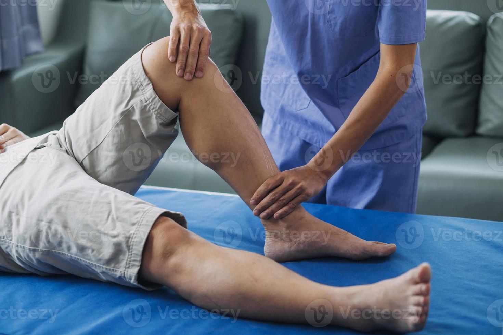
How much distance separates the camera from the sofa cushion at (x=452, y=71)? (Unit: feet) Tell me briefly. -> Close to 8.8 ft.
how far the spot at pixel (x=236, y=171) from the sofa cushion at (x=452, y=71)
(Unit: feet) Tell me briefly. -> About 4.4 ft, straight-line.
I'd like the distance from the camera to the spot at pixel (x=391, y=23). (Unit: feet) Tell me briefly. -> 5.0 ft.
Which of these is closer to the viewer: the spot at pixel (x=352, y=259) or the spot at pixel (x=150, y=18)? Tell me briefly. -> Should be the spot at pixel (x=352, y=259).
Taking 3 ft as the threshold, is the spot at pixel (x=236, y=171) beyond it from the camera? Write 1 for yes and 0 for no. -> 1
